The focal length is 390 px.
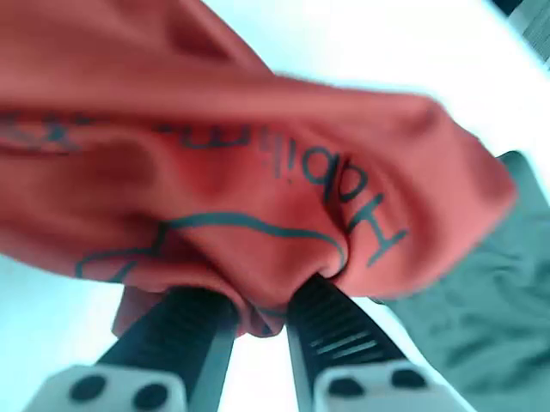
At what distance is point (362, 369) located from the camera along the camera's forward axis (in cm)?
7.8

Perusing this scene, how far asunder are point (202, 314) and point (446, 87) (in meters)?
0.301

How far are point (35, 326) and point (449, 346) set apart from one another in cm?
27.5

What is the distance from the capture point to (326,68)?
30.4 cm

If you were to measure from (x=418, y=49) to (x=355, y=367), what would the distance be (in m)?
0.306

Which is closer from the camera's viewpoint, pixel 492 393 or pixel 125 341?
pixel 125 341

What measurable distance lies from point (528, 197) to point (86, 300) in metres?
0.318

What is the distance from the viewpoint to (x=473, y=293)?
27.3 cm

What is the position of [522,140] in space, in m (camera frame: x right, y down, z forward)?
(0.215, -0.051, 0.333)

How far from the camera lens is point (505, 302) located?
27.7 centimetres

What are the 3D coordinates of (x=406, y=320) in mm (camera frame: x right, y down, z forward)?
(89, 78, 256)

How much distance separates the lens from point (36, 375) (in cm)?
25.4

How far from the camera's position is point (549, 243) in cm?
28.8

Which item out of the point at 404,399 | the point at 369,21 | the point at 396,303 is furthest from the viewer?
the point at 369,21

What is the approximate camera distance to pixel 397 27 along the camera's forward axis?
318mm

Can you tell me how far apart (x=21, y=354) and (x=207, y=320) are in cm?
22.3

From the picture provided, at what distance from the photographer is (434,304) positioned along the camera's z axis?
0.262m

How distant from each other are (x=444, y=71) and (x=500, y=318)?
19.6 cm

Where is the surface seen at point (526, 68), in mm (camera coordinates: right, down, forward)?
(217, -112, 330)

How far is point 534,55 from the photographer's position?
32.7 cm

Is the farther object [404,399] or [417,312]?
[417,312]

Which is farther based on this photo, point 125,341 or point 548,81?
point 548,81

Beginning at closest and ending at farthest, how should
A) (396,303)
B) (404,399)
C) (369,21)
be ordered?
(404,399), (396,303), (369,21)
